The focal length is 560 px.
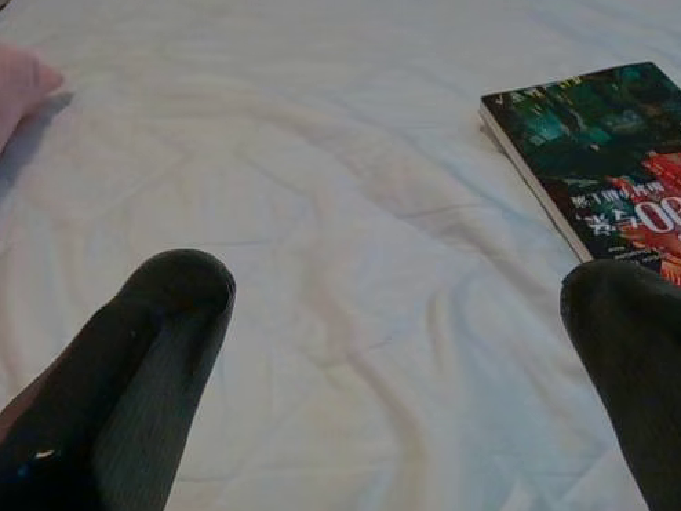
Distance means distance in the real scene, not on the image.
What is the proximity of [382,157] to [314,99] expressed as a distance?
95 mm

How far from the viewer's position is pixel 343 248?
343 mm

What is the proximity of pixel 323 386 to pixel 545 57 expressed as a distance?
1.054ft

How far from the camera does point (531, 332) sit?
29.0 centimetres

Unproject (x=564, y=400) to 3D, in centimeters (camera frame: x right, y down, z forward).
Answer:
(10.8, 7.0, 27.0)

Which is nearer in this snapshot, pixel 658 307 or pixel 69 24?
pixel 658 307

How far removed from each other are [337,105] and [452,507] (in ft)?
0.99

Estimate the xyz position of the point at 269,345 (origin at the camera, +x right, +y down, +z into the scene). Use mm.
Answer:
(-38, 49, 308)

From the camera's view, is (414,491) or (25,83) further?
(25,83)

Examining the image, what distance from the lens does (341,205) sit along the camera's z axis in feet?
1.20

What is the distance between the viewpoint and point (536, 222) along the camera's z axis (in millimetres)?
331

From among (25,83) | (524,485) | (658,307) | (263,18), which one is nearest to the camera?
(658,307)

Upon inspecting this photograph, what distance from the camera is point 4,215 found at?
1.305 ft

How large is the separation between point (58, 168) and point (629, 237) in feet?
1.31

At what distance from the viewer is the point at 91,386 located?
0.208 ft

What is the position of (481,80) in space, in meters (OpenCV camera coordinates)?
(0.110, -0.136, 0.433)

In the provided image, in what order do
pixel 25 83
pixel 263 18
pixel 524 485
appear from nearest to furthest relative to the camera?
pixel 524 485
pixel 25 83
pixel 263 18

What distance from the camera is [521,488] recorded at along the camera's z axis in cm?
25.2

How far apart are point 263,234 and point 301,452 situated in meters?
0.14

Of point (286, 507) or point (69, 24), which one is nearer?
point (286, 507)

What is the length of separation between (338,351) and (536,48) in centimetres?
31.2

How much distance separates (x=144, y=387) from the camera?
6.9cm

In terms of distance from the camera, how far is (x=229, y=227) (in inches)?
14.37
